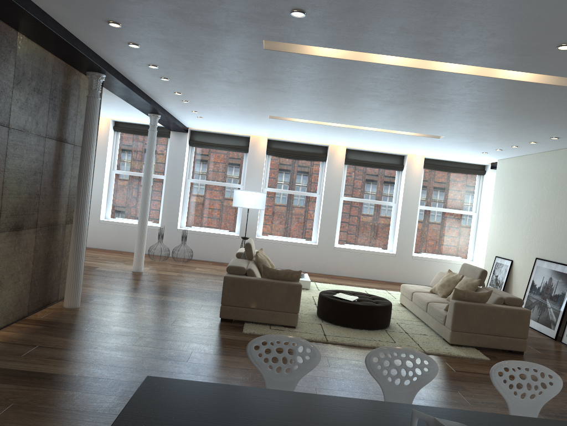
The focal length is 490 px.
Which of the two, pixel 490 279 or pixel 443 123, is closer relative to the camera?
pixel 443 123

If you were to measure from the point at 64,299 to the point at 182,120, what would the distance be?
196 inches

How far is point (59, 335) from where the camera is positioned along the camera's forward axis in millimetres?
4970

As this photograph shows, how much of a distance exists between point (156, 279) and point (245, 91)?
377 cm

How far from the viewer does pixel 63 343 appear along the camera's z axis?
187 inches

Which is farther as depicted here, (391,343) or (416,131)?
(416,131)

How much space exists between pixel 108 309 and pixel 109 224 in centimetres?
553

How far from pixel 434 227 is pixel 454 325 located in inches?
230

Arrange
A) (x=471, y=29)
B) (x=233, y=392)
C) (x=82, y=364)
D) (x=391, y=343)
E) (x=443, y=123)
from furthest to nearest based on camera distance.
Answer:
(x=443, y=123), (x=391, y=343), (x=82, y=364), (x=471, y=29), (x=233, y=392)

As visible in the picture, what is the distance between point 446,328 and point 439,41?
3.97 m

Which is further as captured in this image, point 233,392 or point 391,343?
point 391,343

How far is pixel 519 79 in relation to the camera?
15.2 ft

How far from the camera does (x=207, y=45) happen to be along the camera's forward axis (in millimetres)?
4657

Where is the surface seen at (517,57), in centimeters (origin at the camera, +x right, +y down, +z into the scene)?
(192, -126, 401)

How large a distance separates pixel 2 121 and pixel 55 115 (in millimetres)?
1064

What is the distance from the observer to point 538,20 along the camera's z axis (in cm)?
324

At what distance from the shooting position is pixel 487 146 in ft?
29.0

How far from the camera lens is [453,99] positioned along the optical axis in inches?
223

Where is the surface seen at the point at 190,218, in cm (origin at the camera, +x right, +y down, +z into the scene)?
(-221, 13, 1171)

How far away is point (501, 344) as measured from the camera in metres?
6.28

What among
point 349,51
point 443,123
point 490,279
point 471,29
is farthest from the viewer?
point 490,279

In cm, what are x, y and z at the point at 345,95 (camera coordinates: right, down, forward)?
(77, -146, 610)

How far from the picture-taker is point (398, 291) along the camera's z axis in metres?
10.3
